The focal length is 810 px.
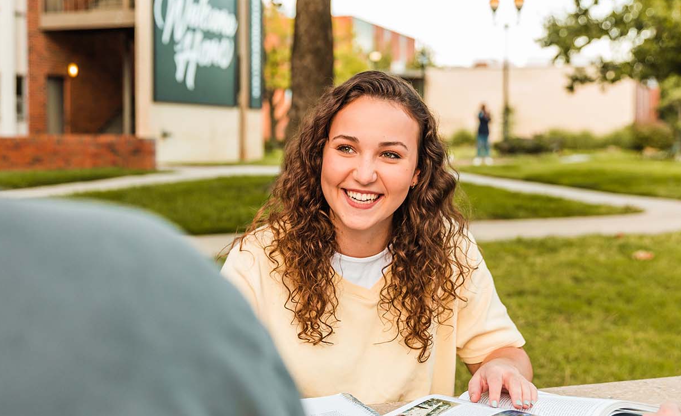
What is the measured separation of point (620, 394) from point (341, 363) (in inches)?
31.1

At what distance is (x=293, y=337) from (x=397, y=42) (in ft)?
209

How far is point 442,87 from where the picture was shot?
149ft

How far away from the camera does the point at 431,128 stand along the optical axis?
8.65 ft

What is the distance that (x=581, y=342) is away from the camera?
526 centimetres

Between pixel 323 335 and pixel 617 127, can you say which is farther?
pixel 617 127

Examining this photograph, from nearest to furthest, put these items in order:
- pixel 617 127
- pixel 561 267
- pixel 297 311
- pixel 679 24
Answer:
pixel 297 311 → pixel 561 267 → pixel 679 24 → pixel 617 127

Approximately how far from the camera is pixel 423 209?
102 inches

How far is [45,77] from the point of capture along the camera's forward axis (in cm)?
2244

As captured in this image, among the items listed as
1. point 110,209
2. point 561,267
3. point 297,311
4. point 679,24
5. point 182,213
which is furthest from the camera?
point 679,24

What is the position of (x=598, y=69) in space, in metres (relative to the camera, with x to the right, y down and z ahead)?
(8.06, -4.34, 25.09)

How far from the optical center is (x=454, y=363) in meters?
2.56

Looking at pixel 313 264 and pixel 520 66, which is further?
pixel 520 66

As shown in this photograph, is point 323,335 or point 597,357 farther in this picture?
point 597,357

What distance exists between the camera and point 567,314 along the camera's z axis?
19.7 ft

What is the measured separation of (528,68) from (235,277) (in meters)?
43.2

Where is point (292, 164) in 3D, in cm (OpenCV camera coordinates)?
(-16, -14, 267)

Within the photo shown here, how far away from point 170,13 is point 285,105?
2496 cm

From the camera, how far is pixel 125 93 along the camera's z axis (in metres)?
21.3

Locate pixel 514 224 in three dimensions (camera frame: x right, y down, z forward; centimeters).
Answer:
(225, 21, 1036)

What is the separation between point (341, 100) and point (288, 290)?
607 mm

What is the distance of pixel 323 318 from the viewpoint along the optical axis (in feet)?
7.86

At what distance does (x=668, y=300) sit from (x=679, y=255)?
189 cm
